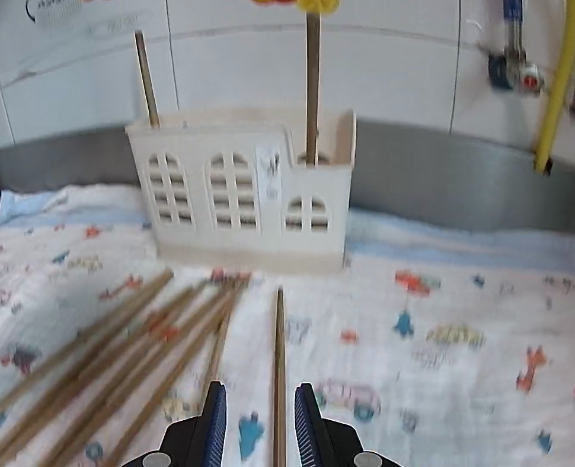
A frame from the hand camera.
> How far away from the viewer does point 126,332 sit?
It's roughly 27.1 cm from the lens.
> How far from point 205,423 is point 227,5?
My estimate is 41.9 cm.
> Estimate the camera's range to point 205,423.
Approximately 8.6 cm.
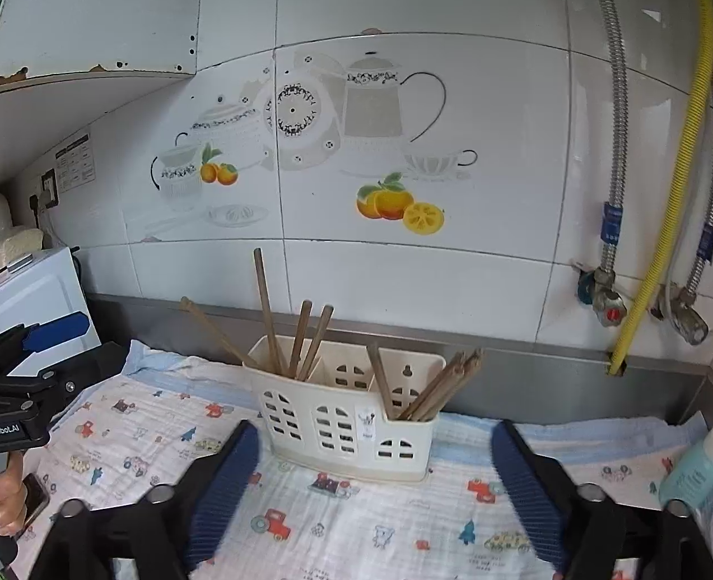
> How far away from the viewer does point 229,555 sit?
It's roughly 25.2 cm from the lens.
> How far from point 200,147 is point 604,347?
My estimate is 59.8 cm.
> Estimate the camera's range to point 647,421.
Approximately 34.1 cm.
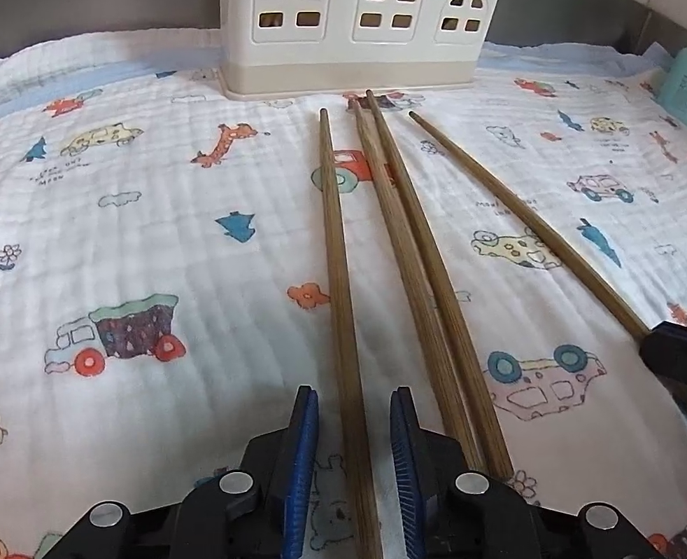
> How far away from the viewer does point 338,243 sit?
It's roughly 17.0 cm from the lens.
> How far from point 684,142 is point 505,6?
My estimate is 24.4 cm.
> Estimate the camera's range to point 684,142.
Approximately 33.5 cm.
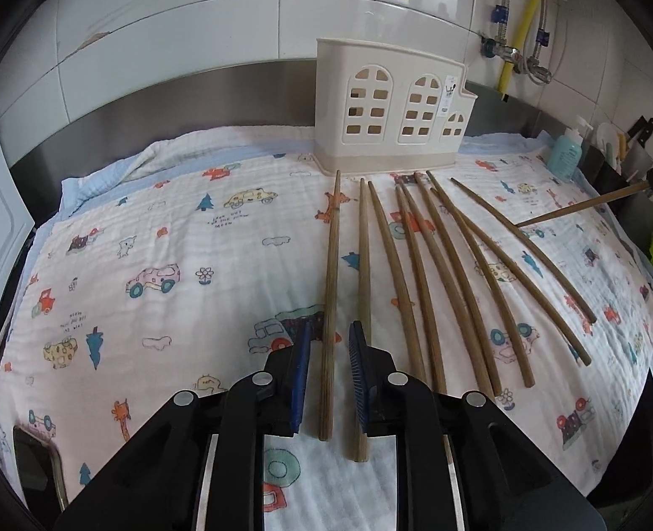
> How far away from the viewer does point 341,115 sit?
It's roughly 21.2 cm from the lens.
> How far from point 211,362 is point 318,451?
My estimate is 7.6 cm.
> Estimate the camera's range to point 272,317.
Approximately 15.2 cm.
